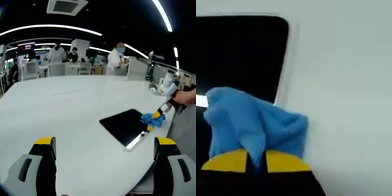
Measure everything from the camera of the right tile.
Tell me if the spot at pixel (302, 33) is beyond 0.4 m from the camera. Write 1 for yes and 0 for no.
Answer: 0
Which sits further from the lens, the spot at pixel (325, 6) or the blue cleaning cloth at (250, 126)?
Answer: spot at pixel (325, 6)
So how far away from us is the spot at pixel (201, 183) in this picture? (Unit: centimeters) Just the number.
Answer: 7.1
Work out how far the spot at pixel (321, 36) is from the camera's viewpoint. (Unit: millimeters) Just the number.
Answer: 161
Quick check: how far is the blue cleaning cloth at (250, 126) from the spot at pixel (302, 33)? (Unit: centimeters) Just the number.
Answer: 9.6
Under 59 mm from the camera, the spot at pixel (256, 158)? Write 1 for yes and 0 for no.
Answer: 0
